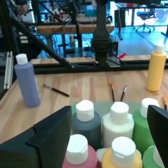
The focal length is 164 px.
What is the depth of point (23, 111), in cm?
49.5
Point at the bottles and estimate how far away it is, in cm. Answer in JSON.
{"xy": [119, 123], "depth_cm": 24.4}
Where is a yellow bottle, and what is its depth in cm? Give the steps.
Location: (155, 69)
Edge pixels: (151, 91), (160, 46)
Span in pixels = sqrt((160 - 151)^2 + (91 - 46)^2) = 46 px
Real span: about 16.0 cm
Distance = focal length * real span / span in pixels = 164 * 16.0 / 46 = 57.0 cm
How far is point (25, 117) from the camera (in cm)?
47.0
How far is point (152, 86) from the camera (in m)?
0.57
